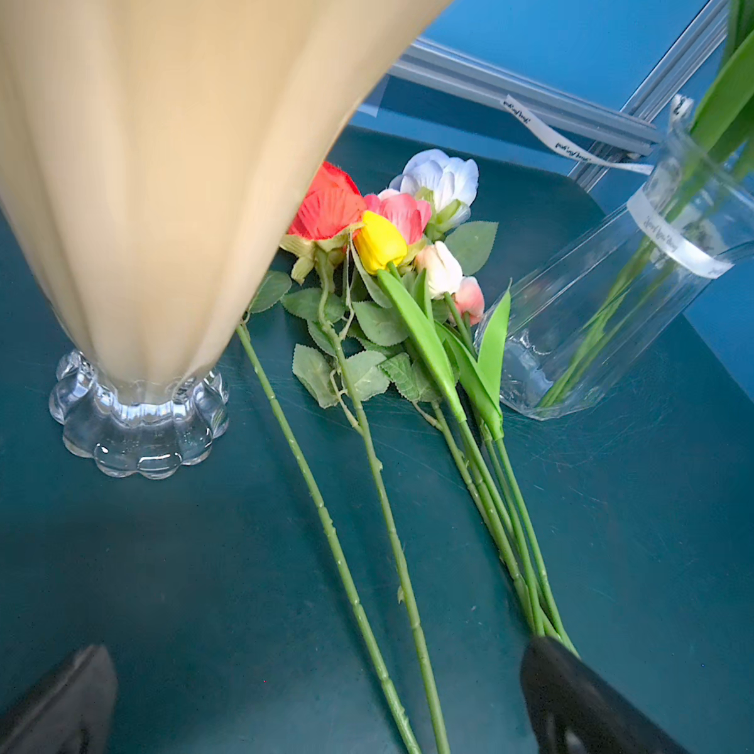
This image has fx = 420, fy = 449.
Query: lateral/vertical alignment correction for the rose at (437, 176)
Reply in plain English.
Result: 10.7cm right and 8.5cm up, then it's aligned.
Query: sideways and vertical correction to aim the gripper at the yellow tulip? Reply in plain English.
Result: The move is 4.3cm right and 4.8cm up.
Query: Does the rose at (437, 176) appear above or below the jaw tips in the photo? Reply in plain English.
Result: The rose at (437, 176) appears above the jaw tips in the photo.
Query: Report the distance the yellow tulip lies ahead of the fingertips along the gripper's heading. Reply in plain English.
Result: 25.8cm ahead.
